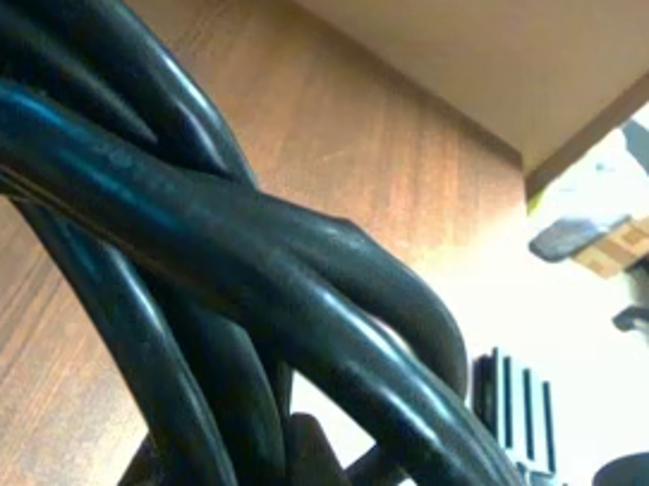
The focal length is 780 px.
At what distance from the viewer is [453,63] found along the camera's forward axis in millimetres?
875

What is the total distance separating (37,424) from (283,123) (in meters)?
0.38

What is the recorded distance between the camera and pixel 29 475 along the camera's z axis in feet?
1.29

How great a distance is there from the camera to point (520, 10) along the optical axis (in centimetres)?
82.2

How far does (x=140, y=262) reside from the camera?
0.245ft

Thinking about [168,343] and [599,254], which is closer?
[168,343]

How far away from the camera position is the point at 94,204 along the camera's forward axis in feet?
0.24

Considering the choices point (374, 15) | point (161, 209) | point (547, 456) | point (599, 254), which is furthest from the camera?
point (599, 254)

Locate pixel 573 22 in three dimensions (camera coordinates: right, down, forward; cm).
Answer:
(25.7, -23.0, 81.8)

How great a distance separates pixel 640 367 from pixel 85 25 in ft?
8.60

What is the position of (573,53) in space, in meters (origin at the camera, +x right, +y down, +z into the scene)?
(0.263, -0.202, 0.840)

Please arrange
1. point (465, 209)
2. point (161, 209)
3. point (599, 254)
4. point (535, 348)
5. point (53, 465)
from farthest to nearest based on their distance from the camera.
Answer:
1. point (599, 254)
2. point (465, 209)
3. point (535, 348)
4. point (53, 465)
5. point (161, 209)

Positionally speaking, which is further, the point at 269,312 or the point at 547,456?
the point at 547,456

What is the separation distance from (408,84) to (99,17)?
835mm

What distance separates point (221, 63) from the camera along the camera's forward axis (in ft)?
2.32

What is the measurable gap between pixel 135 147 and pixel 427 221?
67.4 cm

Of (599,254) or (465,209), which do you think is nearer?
(465,209)

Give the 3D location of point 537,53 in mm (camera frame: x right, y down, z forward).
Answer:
(228, -205, 848)

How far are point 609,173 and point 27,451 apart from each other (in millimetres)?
2197

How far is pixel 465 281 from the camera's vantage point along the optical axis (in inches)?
28.37

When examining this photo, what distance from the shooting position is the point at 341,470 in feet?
0.26

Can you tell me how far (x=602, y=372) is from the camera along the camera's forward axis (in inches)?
92.13

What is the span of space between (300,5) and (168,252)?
83.2cm
